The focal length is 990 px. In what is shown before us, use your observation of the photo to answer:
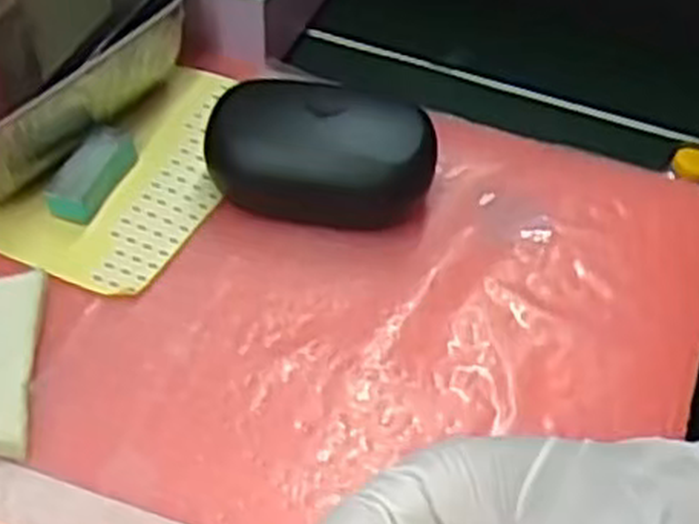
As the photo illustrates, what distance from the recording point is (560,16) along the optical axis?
22.27 inches

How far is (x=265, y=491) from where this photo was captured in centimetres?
30.5

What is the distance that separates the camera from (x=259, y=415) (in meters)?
0.322

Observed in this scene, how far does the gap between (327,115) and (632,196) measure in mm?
132

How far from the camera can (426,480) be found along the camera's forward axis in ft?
0.693

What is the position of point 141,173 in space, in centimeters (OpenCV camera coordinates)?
(-8.0, -3.4, 38.6)

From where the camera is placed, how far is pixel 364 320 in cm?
34.9

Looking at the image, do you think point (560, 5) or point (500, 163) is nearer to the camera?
point (500, 163)

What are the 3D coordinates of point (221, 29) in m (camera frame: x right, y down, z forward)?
(-0.055, -0.101, 0.435)

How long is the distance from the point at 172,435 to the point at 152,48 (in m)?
0.159

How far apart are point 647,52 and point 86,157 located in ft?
1.211

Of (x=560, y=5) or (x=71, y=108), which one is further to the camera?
(x=560, y=5)

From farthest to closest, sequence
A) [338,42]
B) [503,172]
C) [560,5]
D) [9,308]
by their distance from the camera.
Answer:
[560,5], [338,42], [503,172], [9,308]

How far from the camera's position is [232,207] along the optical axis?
0.381 m

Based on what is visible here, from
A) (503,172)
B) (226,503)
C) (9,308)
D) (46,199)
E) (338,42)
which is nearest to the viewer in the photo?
(226,503)

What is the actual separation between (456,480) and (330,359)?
0.430 ft

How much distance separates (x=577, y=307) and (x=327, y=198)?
100 mm

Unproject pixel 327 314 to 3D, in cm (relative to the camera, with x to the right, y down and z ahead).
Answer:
(-0.8, 1.9, 35.0)

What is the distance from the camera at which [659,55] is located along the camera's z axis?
0.598 metres

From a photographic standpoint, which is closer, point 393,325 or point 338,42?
point 393,325

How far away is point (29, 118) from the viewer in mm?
349

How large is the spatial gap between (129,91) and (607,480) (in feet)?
0.861

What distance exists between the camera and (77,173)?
14.33 inches
